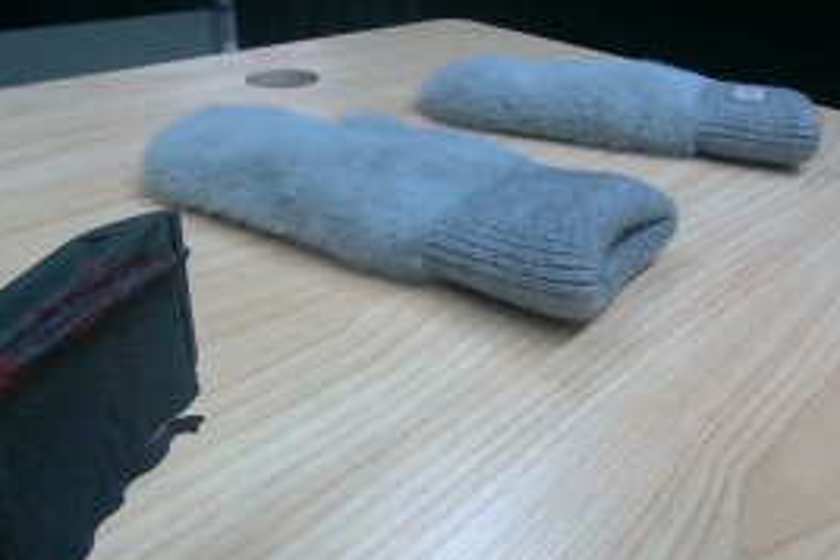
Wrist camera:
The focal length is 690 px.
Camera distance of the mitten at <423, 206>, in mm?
~246 mm

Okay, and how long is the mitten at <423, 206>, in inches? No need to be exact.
~8 in

